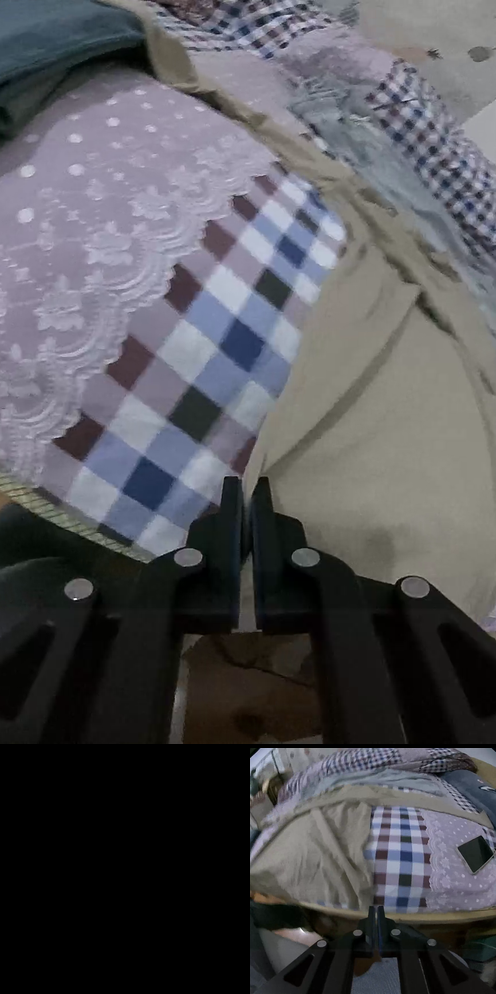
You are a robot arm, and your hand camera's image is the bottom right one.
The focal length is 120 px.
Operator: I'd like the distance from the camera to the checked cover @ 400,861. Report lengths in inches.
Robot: ~8.9 inches
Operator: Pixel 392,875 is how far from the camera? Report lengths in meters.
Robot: ~0.224 meters
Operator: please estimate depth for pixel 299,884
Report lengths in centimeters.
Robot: ~27.1 centimeters
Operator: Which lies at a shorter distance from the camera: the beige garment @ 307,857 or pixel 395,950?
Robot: Pixel 395,950
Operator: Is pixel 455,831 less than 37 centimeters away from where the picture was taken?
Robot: Yes
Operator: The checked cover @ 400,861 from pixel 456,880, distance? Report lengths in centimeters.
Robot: ~13.3 centimeters
